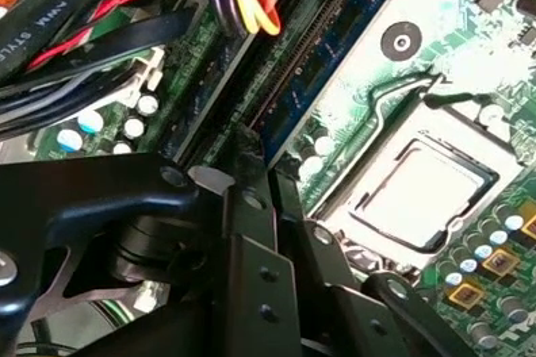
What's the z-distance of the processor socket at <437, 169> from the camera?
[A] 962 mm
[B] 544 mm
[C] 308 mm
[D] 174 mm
D
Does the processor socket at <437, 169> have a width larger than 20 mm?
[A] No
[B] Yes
B
